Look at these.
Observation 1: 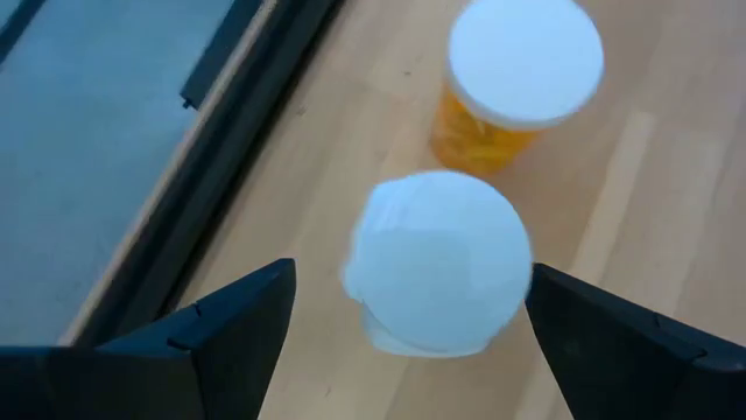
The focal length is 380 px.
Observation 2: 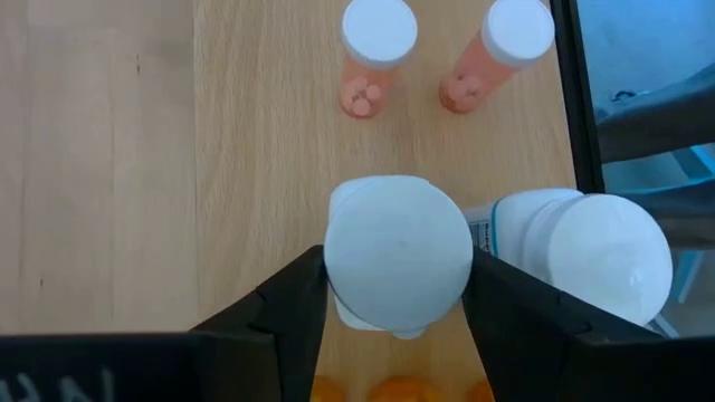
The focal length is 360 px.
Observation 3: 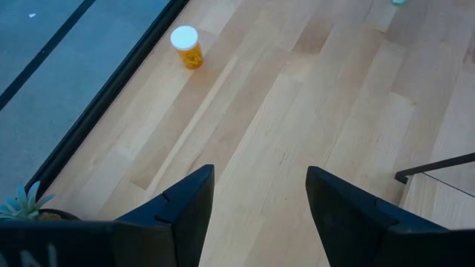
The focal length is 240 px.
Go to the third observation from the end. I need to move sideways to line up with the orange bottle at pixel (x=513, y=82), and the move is 3.0 cm right.
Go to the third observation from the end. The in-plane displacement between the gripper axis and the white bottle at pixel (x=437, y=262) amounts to 0.3 cm right and 1.7 cm up.
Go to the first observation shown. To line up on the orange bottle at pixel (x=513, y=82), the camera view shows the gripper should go up.
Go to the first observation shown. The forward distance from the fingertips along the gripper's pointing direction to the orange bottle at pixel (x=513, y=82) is 2.0 cm.
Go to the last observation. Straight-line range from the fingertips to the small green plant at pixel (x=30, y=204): 35.4 cm.
